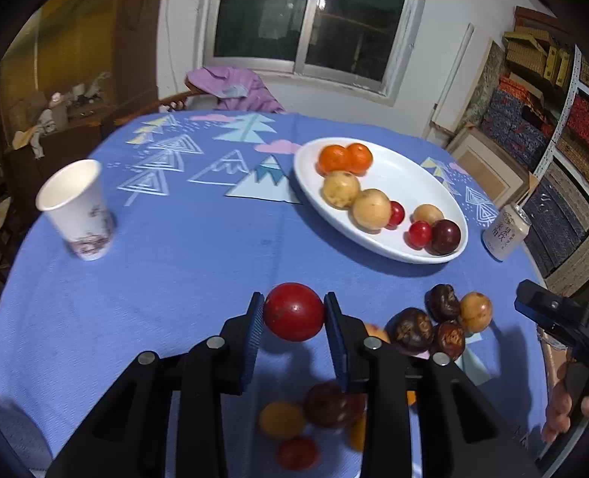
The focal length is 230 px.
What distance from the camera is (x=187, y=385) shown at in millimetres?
54

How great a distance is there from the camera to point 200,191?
10.27 inches

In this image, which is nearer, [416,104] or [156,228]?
[156,228]

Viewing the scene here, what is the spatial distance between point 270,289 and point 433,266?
0.195 meters

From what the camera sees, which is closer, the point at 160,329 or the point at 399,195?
the point at 160,329

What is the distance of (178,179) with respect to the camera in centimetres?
27.1

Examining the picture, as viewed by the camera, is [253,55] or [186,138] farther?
[253,55]

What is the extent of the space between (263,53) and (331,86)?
0.449 meters

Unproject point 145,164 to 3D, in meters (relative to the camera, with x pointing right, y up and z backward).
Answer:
(-0.227, 0.115, -0.286)

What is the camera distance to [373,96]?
3.696 feet

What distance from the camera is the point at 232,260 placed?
0.672 ft

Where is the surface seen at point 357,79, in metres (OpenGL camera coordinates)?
(0.382, 0.965, -1.115)

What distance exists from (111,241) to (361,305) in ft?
0.848

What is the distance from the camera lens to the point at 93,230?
155 millimetres

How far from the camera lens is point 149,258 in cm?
18.8

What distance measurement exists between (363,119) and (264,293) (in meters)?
1.351

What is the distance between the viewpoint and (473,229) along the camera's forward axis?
0.321 meters

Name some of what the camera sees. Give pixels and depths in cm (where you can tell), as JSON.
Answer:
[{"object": "paper cup", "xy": [78, 213]}, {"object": "white oval plate", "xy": [406, 172], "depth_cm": 35.5}, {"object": "dark plum", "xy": [445, 235], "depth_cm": 21.6}, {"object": "red round fruit", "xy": [293, 312], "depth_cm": 10.5}]
